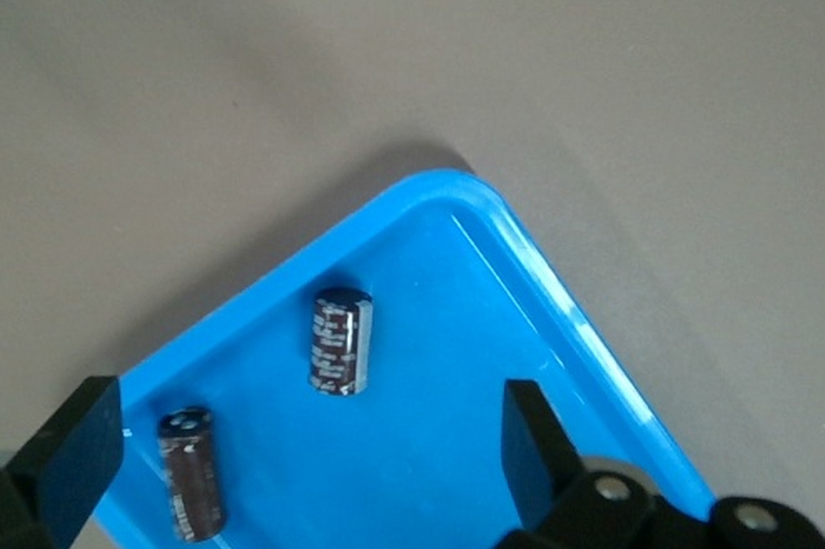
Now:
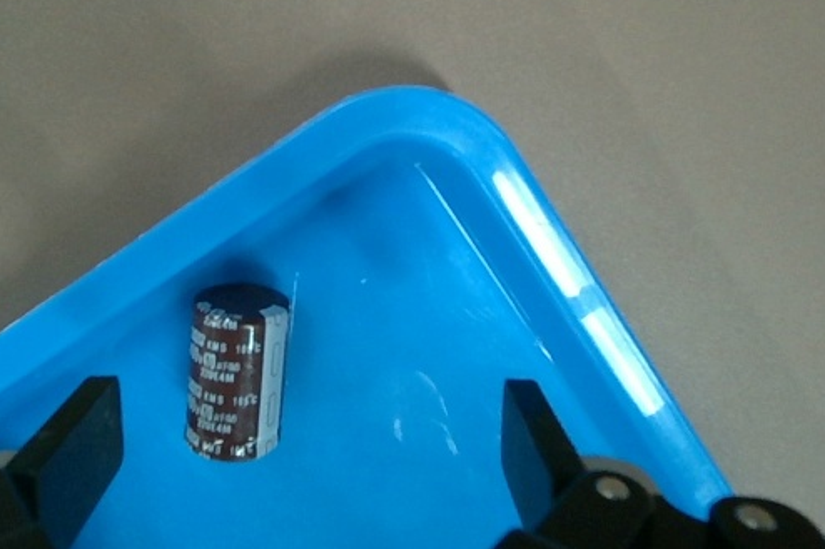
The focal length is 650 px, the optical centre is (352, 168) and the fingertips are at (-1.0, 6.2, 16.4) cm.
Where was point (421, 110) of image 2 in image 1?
[454, 188]
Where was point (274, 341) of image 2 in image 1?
[365, 322]
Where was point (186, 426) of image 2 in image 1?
[309, 374]
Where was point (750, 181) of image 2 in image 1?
[673, 233]
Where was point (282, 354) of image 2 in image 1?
[369, 330]
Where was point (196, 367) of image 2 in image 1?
[317, 338]
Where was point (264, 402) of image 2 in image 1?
[359, 359]
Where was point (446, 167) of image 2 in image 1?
[471, 220]
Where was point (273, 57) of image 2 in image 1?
[356, 147]
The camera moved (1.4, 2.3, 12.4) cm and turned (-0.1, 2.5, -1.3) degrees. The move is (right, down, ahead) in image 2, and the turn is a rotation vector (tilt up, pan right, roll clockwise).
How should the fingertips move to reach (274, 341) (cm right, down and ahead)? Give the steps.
In image 1: (365, 322)
Lens distortion: small
Without the rotation = (365, 322) rotated by (0.1, -2.5, 1.3) degrees = (333, 321)
Parallax in x = 333 − 274 = 59 px
Pixels from centre = 333 − 352 = -19 px
Depth = (focal length × move right − pixels from centre × move ahead) ÷ parallax = (650 × 1.4 − (-19) × 12.4) ÷ 59 = (910 − (-235.6)) ÷ 59 = 1145.6 ÷ 59 = 19.4 cm
Right of the camera = (x − centre x) × depth ÷ focal length = (274 − 352) × 19.4 ÷ 650 = -2.3 cm
Down from the camera = (y − centre y) × depth ÷ focal length = (341 − 168) × 19.4 ÷ 650 = 5.2 cm
Offset = (right, down, depth) − fingertips = (-2.3, 5.2, 19.4) − (-1.0, 6.2, 16.4) = (-1.3, -1.0, 3.0) cm
Between the fingers? no
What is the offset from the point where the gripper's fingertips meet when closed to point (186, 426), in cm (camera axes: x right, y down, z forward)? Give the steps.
In image 1: (309, 374)
Lens distortion: small
Without the rotation = (309, 374) rotated by (0.1, -2.5, 1.3) degrees = (276, 372)
Parallax in x = 276 − 186 = 90 px
Pixels from centre = 276 − 352 = -76 px
Depth = (focal length × move right − pixels from centre × move ahead) ÷ parallax = (650 × 1.4 − (-76) × 12.4) ÷ 90 = (910 − (-942.4)) ÷ 90 = 1852.4 ÷ 90 = 20.6 cm
Right of the camera = (x − centre x) × depth ÷ focal length = (186 − 352) × 20.6 ÷ 650 = -5.3 cm
Down from the camera = (y − centre y) × depth ÷ focal length = (426 − 168) × 20.6 ÷ 650 = 8.2 cm
Offset = (right, down, depth) − fingertips = (-5.3, 8.2, 20.6) − (-1.0, 6.2, 16.4) = (-4.3, 2.0, 4.2) cm
Between the fingers? no
